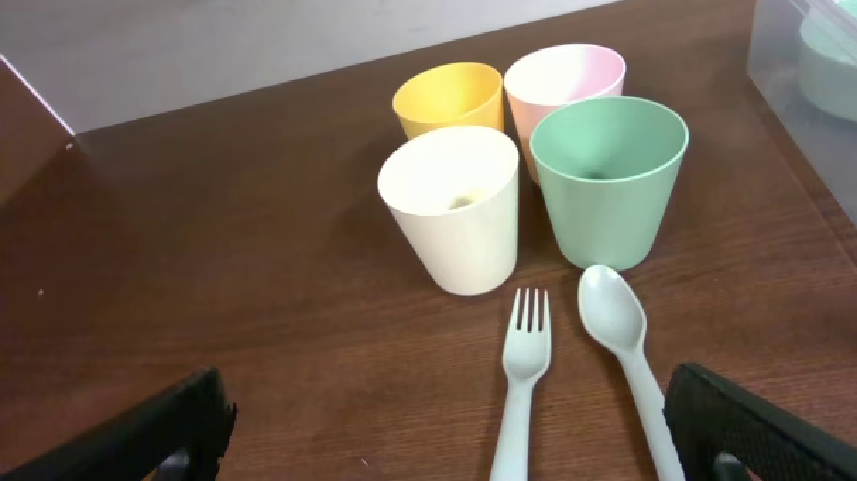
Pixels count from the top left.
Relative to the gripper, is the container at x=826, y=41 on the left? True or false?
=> False
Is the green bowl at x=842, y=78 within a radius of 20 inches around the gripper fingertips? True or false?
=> True
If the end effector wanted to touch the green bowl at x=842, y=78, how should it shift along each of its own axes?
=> 19.9 centimetres to the right; 3.9 centimetres up; 17.3 centimetres forward
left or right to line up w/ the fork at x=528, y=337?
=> Right
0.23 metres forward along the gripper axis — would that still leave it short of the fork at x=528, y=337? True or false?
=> False
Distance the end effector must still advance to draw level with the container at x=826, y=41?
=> Roughly 19.4 centimetres
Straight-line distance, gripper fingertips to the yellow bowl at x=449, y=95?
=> Roughly 28.5 centimetres
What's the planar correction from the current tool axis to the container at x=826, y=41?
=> 20.1 centimetres to the right; 5.5 centimetres up
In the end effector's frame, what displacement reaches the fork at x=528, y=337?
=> 4.2 centimetres to the right; 9.4 centimetres down; 13.1 centimetres forward
